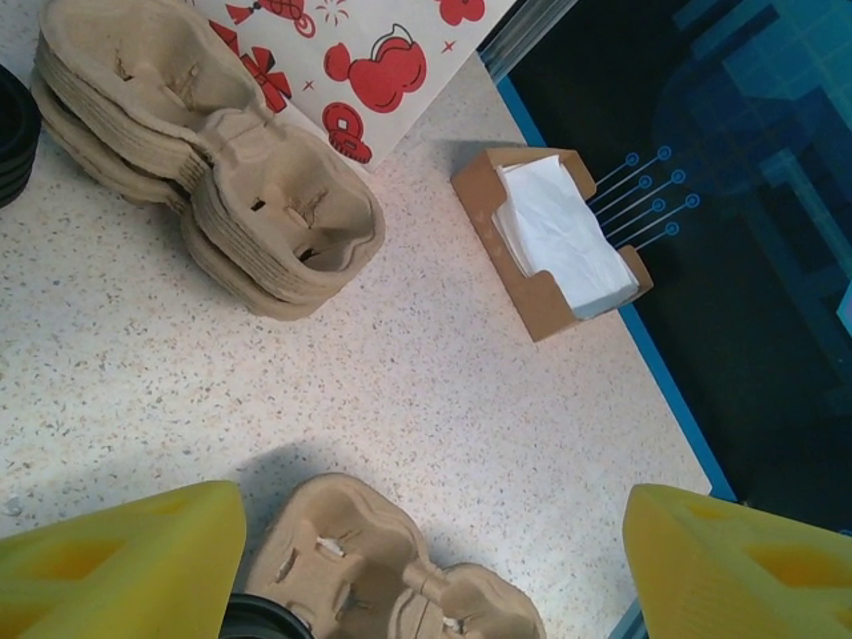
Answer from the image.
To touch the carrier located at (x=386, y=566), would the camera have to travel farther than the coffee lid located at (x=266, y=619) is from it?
Yes
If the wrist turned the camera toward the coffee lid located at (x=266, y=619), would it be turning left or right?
Left
